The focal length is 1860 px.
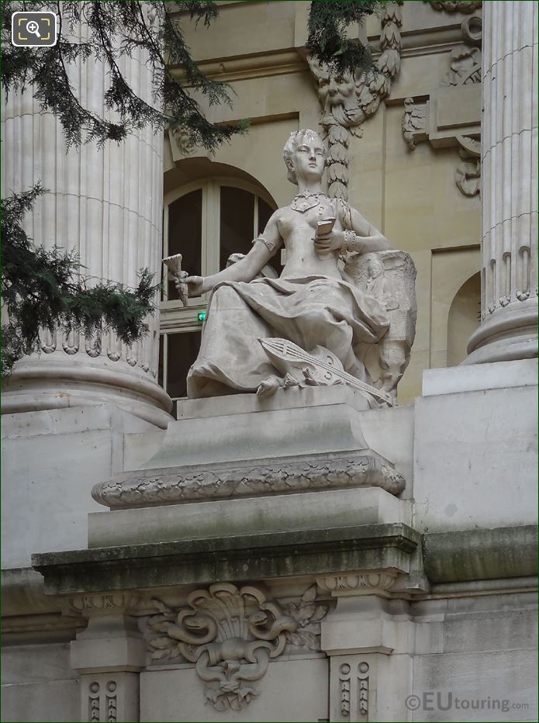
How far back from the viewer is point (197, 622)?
41.4ft

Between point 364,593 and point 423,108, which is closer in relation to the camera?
point 364,593

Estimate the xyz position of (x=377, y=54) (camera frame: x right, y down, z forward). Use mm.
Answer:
(1136, -3232, 19641)

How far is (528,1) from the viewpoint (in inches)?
558

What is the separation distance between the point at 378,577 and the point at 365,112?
28.3ft

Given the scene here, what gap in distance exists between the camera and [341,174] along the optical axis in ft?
63.8

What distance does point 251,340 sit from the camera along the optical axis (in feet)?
44.1

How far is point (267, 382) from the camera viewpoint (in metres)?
13.0

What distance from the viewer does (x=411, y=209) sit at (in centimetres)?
1928

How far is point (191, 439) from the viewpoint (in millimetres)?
13258

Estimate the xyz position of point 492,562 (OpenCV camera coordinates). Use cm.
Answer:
(145, 131, 1211)

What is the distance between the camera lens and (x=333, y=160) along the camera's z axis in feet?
63.9

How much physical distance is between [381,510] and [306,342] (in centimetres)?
175

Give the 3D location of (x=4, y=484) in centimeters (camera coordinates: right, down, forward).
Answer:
(-206, 95, 1447)

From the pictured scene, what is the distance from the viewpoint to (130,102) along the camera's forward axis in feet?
44.3

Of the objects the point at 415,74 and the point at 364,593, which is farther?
the point at 415,74

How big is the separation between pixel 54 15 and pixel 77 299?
2.72m

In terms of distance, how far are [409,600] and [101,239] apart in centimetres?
469

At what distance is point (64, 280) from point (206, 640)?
2.62 metres

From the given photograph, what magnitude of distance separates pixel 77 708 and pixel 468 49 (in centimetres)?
909

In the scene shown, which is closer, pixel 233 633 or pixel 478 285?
pixel 233 633
